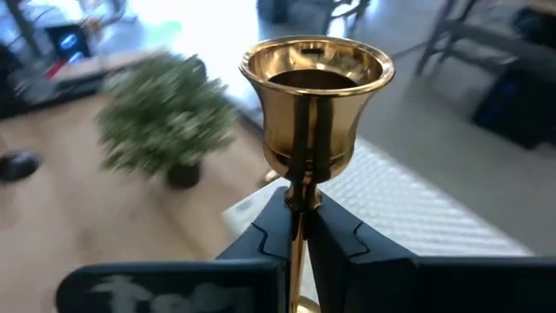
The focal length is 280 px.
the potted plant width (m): 0.152
